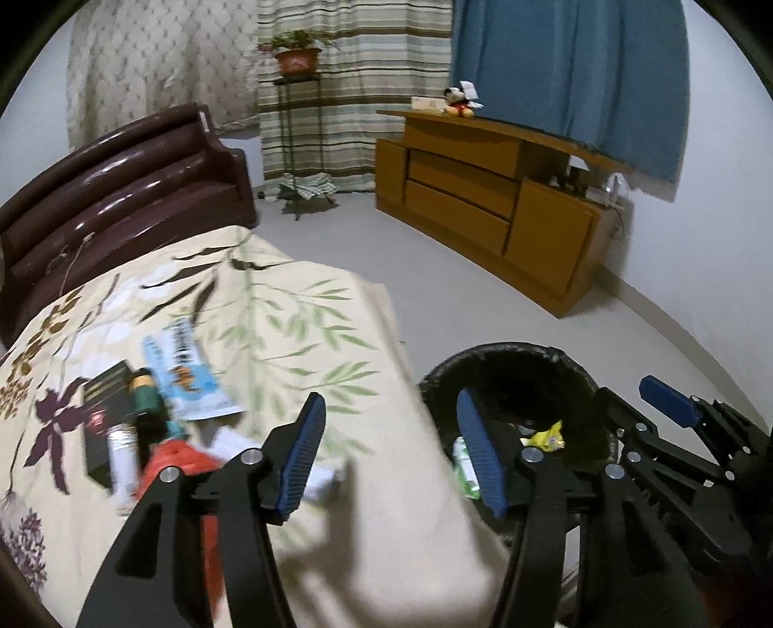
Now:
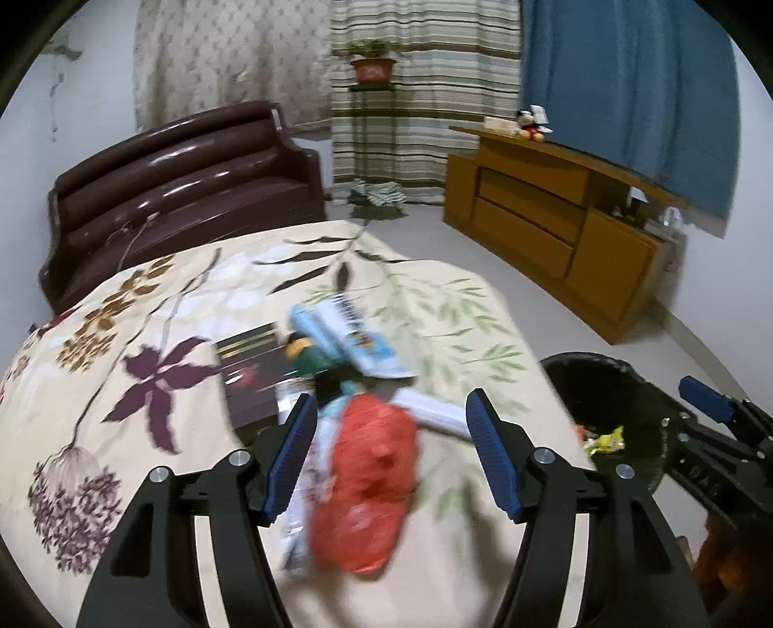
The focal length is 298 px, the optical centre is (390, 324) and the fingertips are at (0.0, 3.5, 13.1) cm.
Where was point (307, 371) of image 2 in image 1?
[133, 415]
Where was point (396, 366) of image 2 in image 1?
[217, 402]
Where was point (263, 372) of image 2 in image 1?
[108, 415]
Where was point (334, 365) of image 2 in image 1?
[157, 406]
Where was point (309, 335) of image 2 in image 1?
[152, 370]
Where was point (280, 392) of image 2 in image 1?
[111, 439]
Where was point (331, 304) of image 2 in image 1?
[171, 333]
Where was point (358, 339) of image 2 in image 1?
[177, 376]
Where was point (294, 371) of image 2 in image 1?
[128, 414]
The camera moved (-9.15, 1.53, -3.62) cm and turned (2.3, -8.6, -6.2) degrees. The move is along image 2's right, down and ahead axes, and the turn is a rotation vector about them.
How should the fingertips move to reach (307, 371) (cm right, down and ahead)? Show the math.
In image 1: (133, 415)
Lens distortion: too large to triangulate
Depth by eye ~ 18.1 cm
Right of the camera ~ -5.3 cm
Down from the camera ~ 3.0 cm
From the fingertips = (right, down, depth) - fingertips = (-5.3, 3.0, 18.1) - (0.0, 3.5, 13.1) = (-5.3, -0.5, 5.0) cm
Would the fingertips close on that exact spot? no
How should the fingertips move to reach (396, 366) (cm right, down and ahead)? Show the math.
In image 1: (217, 402)
Lens distortion: too large to triangulate
Depth by eye ~ 21.1 cm
Right of the camera = (x - centre x) * depth / focal length = (396 - 390) * 21.1 / 298 = 0.4 cm
Down from the camera = (y - centre y) * depth / focal length = (366 - 324) * 21.1 / 298 = 3.0 cm
From the fingertips = (right, down, depth) - fingertips = (0.4, 3.0, 21.1) - (0.0, 3.5, 13.1) = (0.4, -0.5, 8.0) cm
Would the fingertips close on that exact spot? no
